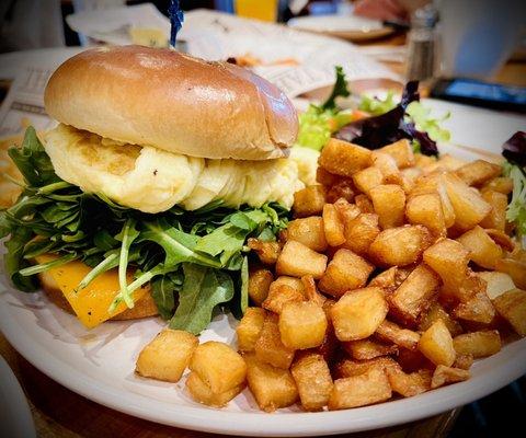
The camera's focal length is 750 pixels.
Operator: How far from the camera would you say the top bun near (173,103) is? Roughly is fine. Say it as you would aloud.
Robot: Thirty-four centimetres
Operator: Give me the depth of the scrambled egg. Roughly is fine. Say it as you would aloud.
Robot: Thirty-five centimetres
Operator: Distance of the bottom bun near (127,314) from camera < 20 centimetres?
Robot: No
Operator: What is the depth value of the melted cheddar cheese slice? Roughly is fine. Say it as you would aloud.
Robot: Thirty-five centimetres
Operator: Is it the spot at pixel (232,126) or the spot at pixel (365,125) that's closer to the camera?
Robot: The spot at pixel (232,126)
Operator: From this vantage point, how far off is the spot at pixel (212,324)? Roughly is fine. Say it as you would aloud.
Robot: Thirty-seven centimetres
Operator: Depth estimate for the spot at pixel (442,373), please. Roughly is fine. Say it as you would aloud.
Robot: Thirty centimetres
